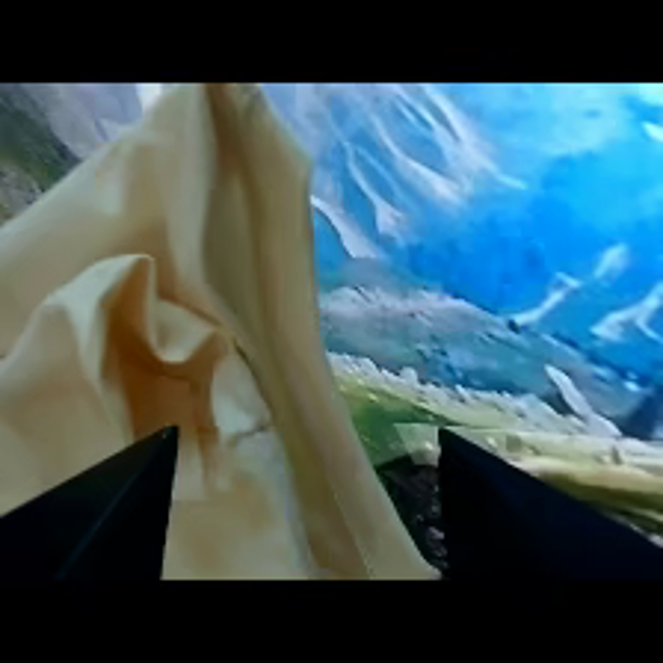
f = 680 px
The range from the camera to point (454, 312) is 9.2 inches.
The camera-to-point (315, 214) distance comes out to 10.1 inches.
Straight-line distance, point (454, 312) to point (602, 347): 1.9 inches.
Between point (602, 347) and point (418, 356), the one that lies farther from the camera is point (418, 356).
